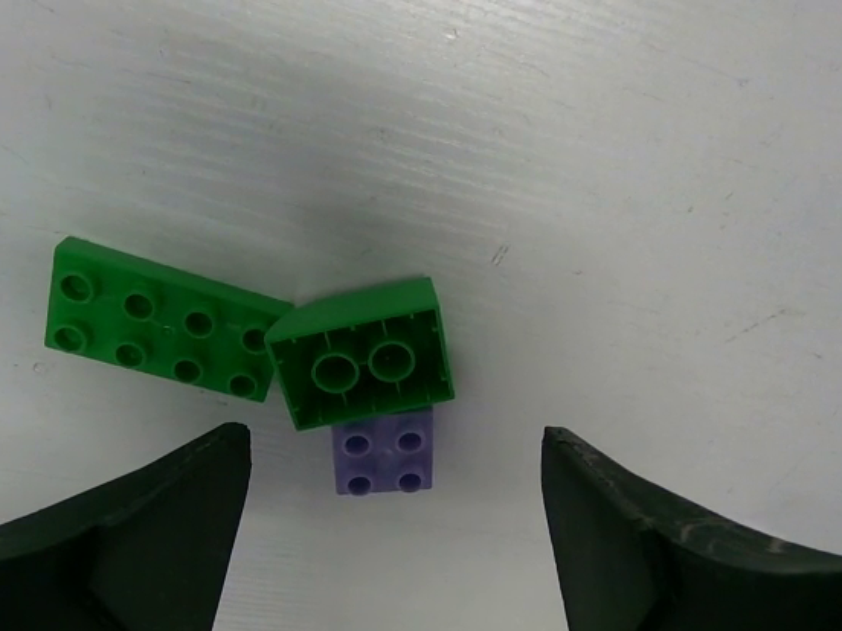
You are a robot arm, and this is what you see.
If you cut the picture in two and binned the half without the green brick at (x=136, y=313), which half, right or left, did you bin?
A. left
B. right
B
In pixel coordinates with the origin at the top-left and y increasing downward, which has the larger y value: the lilac square brick at (x=383, y=453) or the green brick at (x=136, y=313)?
A. the lilac square brick
B. the green brick
A
Which way does the lilac square brick at (x=383, y=453) slide in the picture if it's pulled away from the green brick at (x=136, y=313), left or right?
A. right
B. left
A
